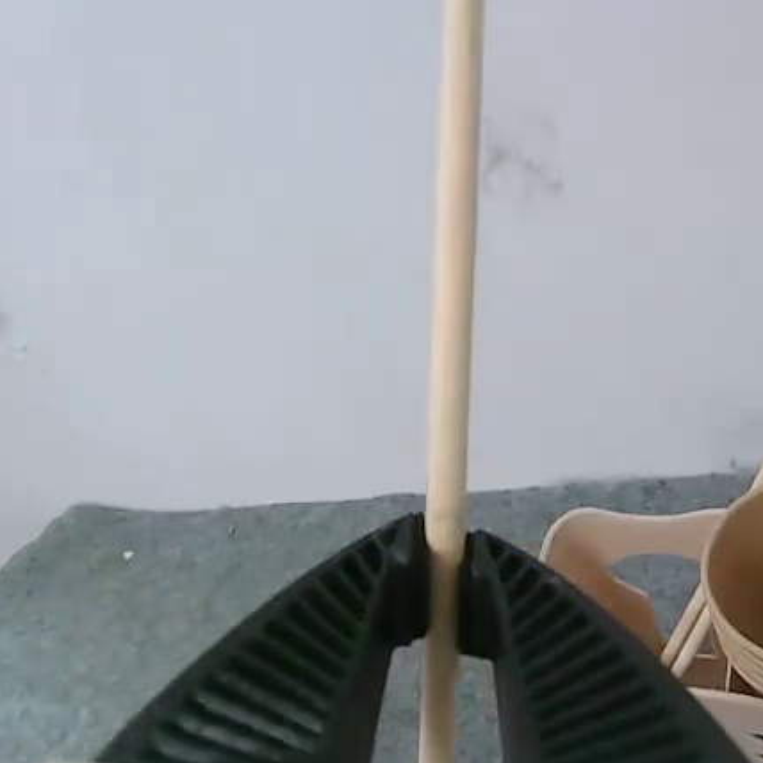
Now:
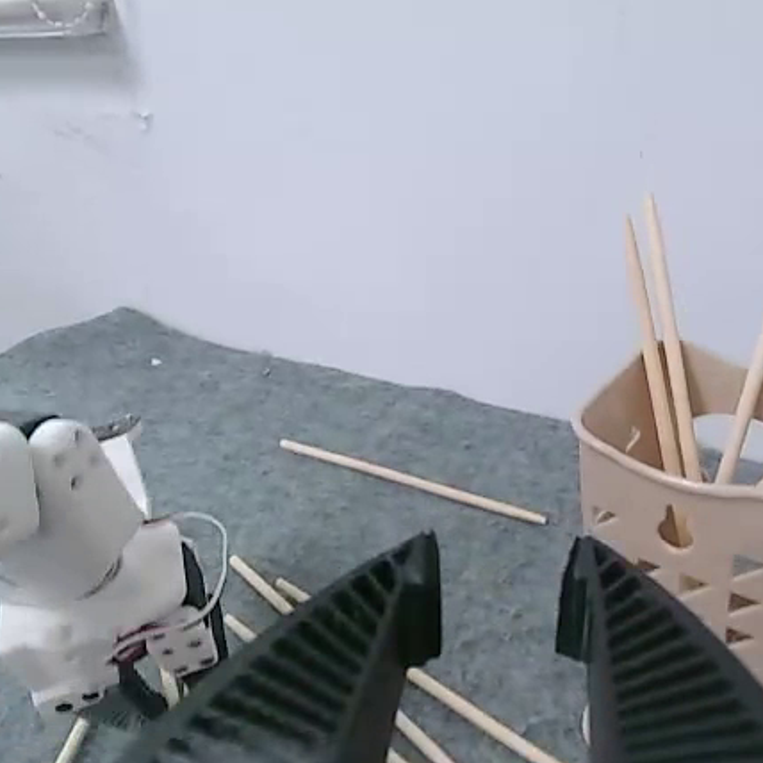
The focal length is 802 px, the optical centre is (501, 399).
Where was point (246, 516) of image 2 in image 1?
hidden
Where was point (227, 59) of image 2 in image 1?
[77, 285]
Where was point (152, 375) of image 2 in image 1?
[129, 571]
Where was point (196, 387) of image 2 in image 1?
[175, 571]
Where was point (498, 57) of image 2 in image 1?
[329, 228]
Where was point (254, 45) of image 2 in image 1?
[97, 268]
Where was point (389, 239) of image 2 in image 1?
[295, 390]
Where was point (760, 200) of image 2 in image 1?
[609, 285]
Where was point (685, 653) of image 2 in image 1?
on the gripper
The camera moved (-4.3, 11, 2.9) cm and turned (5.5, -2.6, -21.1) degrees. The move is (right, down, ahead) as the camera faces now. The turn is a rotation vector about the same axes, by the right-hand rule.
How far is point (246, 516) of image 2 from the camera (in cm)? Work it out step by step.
Same point in image 1: hidden, so can't triangulate
Depth by eye: about 48.3 cm
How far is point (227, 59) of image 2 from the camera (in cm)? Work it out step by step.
Same point in image 1: (77, 285)
Lens distortion: small
With the camera's turn undone = (77, 285) rotated by (-5.5, 2.6, 21.1) degrees = (181, 230)
Shift in y = 230 - 59 = 171 px
Pixels from centre = 230 - 399 = -169 px
Depth = (focal length * move down - pixels from centre * move ahead) / shift = (802 * 11 - (-169) * 2.9) / 171 = (8822 - (-490.1)) / 171 = 9312.1 / 171 = 54.5 cm
